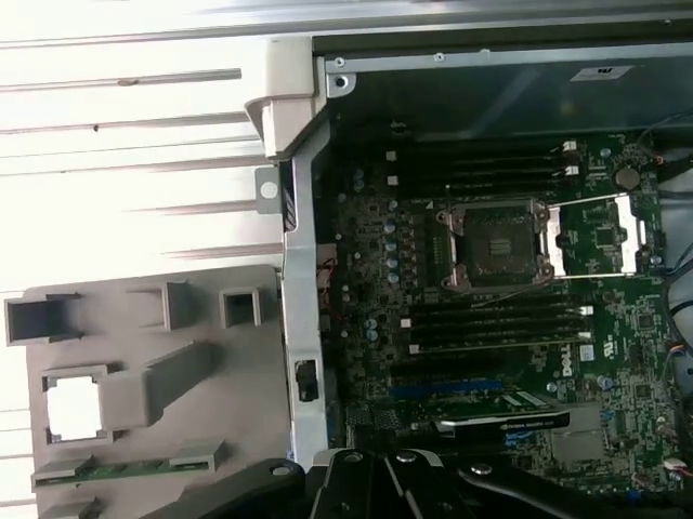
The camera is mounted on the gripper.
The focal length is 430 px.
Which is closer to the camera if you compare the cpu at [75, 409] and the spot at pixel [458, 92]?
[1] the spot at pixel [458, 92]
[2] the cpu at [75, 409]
1
